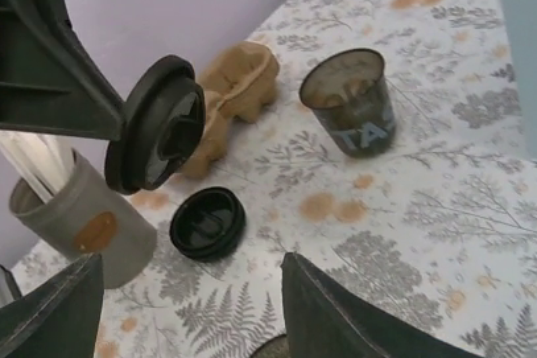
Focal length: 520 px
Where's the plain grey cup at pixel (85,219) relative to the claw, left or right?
left

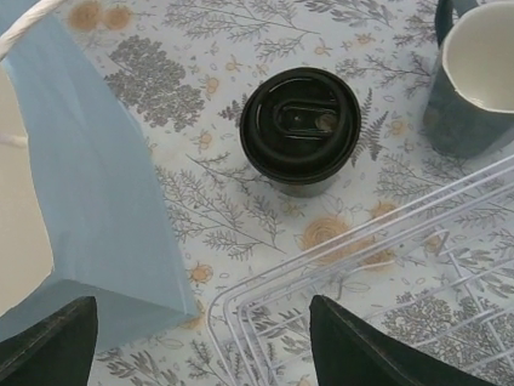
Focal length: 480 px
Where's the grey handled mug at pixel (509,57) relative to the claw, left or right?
right

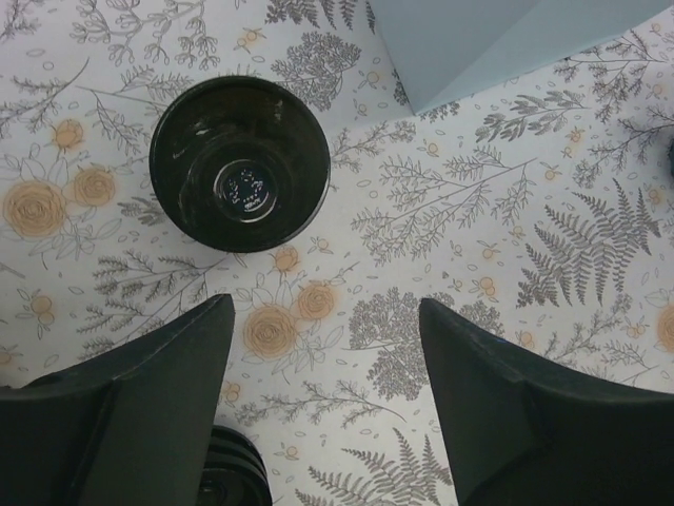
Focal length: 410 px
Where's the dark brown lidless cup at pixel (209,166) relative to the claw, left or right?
left

